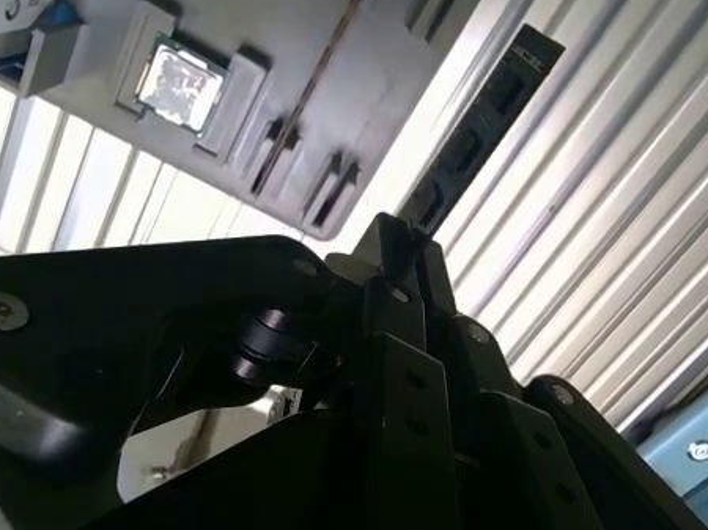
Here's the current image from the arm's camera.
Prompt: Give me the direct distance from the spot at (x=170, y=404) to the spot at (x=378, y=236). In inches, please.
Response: roughly 3 in

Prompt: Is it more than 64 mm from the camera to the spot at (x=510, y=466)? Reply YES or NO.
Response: YES

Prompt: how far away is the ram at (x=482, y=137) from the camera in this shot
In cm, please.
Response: It's about 14 cm away.

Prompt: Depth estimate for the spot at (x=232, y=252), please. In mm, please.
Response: Maybe 107 mm.

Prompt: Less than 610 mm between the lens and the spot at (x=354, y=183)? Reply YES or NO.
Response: YES

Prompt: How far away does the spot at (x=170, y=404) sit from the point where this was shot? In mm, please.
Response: 97 mm, roughly.

